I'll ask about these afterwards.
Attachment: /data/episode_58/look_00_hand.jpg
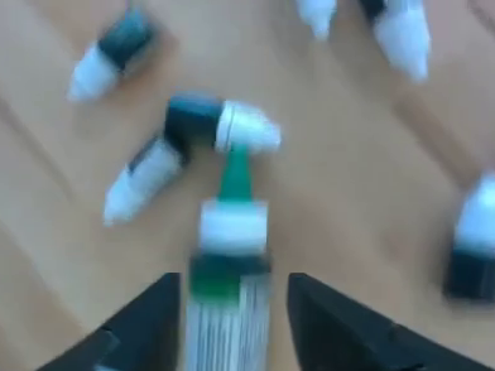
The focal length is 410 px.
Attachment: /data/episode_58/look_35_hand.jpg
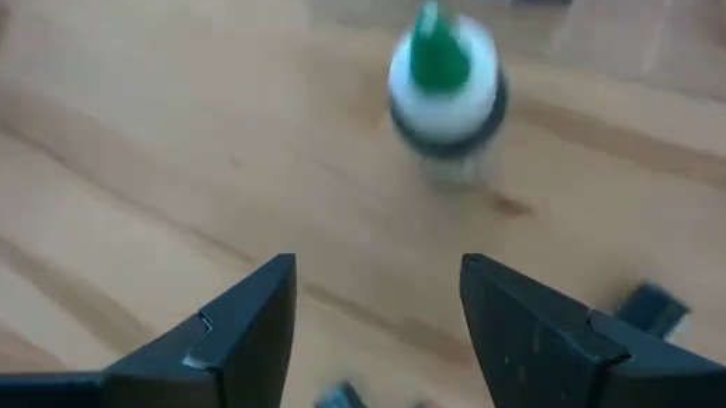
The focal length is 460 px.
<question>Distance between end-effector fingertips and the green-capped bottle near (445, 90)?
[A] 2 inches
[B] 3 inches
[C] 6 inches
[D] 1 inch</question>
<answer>[A]</answer>
